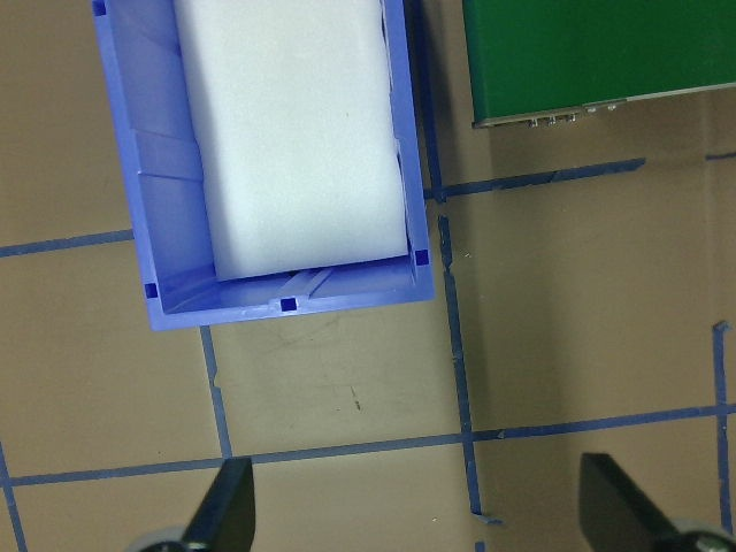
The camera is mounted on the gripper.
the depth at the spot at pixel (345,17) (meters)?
0.438 meters

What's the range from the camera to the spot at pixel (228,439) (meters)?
0.538 meters

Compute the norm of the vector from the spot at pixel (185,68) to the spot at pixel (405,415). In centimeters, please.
37.3 centimeters

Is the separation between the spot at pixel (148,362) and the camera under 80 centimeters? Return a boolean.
True

